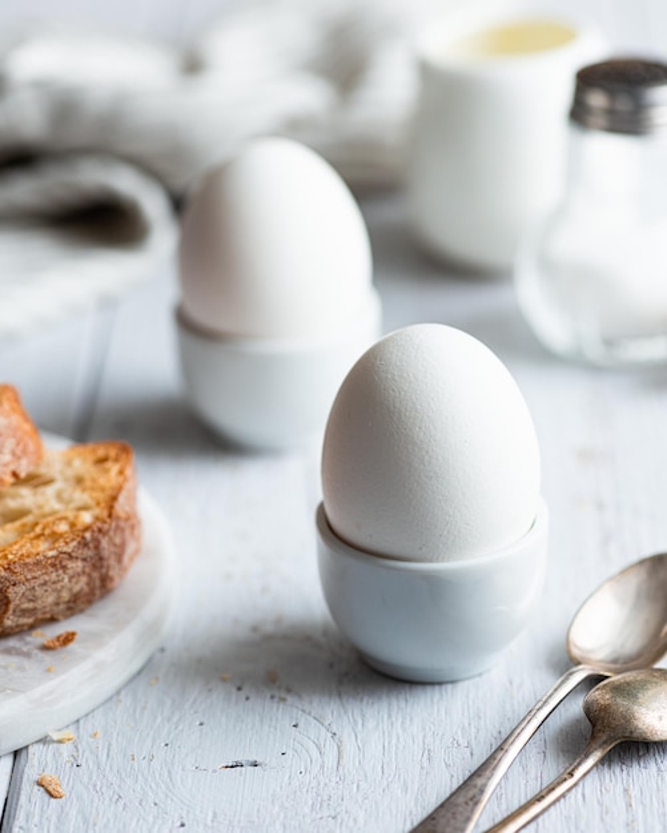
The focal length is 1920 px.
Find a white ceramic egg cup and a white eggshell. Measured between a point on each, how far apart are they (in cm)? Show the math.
White ceramic egg cup: at (432, 604), depth ~ 38.9 cm
White eggshell: at (429, 450), depth ~ 37.8 cm
Difference across the image ~ 3.1 cm
Depth difference = 38.9 - 37.8 = 1.1 cm
Total distance = sqrt(difference across the image**2 + depth difference**2) = sqrt(3.1**2 + 1.1**2) = 3.3 cm
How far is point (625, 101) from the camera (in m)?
0.517
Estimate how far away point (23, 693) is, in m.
0.396
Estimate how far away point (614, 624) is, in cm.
41.7
